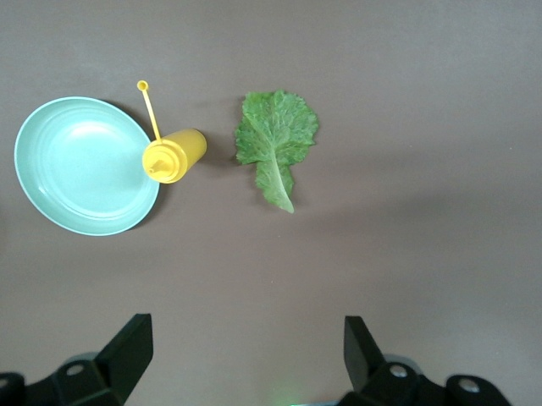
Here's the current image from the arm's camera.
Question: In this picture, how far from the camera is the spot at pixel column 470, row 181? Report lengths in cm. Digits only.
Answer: 51.0

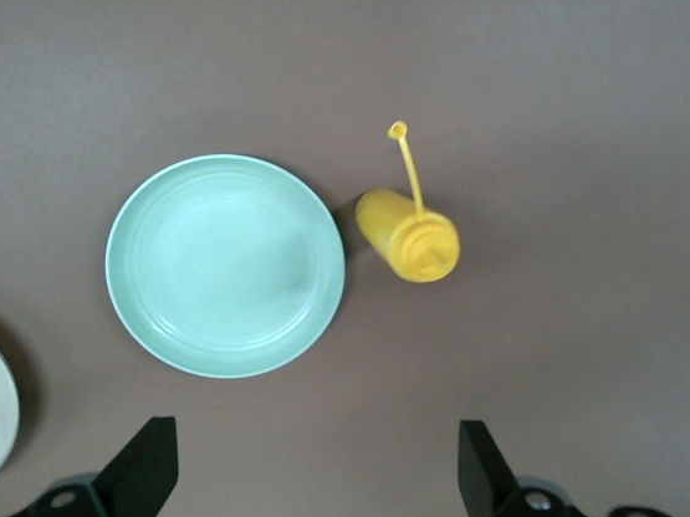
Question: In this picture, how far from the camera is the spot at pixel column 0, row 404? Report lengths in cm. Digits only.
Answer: 42.7

